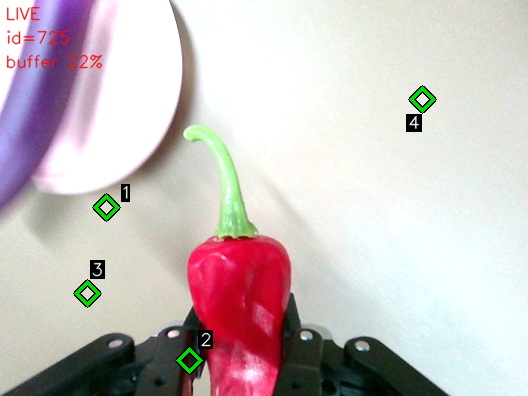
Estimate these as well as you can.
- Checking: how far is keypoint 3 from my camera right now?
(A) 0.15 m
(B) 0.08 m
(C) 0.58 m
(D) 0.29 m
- D
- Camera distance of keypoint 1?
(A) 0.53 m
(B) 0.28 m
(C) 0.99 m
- B
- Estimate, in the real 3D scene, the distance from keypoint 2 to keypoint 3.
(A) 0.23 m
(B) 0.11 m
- A
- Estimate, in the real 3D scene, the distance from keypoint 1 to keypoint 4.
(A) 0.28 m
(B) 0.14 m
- A
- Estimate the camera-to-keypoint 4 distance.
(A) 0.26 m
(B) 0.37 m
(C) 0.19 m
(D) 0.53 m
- A
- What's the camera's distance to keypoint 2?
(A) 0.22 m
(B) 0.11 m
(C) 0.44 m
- B
